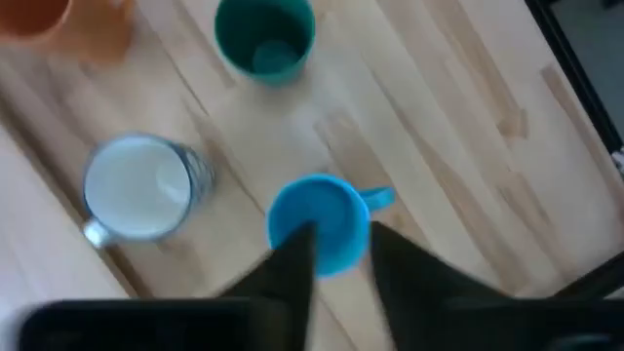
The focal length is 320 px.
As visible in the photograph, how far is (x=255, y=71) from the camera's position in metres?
0.342

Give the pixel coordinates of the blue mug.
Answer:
[321,223]

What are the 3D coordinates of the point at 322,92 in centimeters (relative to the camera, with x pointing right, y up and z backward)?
(0.8, 9.5, -34.8)

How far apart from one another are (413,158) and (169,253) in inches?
11.70

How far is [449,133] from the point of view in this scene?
357 millimetres

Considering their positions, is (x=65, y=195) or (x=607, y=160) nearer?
(x=65, y=195)

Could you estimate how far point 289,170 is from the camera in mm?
354

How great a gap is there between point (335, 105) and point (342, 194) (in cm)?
9.8

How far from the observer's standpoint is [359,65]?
13.65 inches

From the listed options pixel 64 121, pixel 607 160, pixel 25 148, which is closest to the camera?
pixel 25 148

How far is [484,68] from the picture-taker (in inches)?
13.84

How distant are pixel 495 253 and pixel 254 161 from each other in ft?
0.989

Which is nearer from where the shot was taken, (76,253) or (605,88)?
(76,253)

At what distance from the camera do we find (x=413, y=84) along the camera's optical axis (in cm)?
35.0

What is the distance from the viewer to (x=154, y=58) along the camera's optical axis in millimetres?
338

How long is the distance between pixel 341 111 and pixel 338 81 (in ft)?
0.109

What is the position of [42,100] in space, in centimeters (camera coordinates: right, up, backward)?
(-29.3, 8.4, -33.7)

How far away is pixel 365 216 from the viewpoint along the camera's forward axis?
0.876 ft
